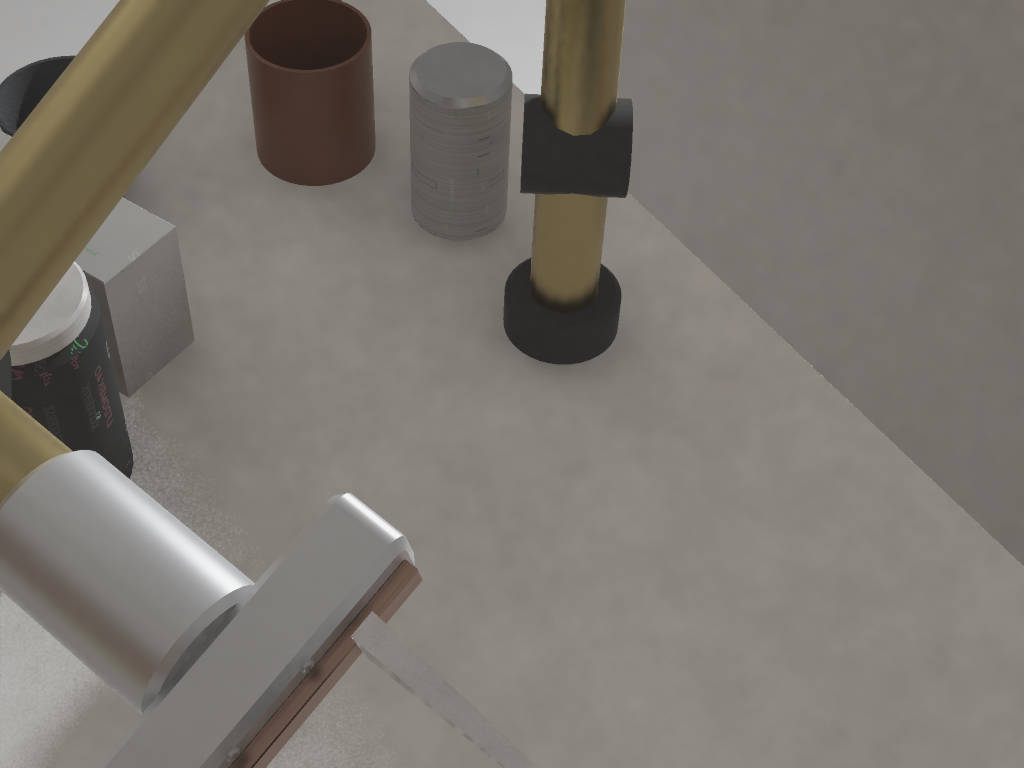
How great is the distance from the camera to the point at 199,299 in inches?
41.33

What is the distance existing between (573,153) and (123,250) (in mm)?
267

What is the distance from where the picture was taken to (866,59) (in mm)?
1275

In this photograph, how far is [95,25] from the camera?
2.62 metres

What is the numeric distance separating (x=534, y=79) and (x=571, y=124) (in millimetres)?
1706

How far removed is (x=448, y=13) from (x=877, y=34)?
1519mm

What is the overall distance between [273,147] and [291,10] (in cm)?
9.5

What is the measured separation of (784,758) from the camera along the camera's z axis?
845 mm

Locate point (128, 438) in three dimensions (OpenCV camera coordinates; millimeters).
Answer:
(-224, 32, 939)

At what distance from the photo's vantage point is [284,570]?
1.637ft

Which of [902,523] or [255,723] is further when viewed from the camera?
[902,523]

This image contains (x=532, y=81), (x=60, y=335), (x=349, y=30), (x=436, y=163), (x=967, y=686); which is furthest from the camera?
(x=532, y=81)

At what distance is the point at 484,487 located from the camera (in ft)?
3.14

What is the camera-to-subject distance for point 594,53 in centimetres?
87.3

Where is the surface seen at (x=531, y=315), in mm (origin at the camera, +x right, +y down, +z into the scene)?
(12, -43, 1002)

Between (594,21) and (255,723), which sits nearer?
(255,723)

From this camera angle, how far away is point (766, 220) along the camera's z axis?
148.1cm
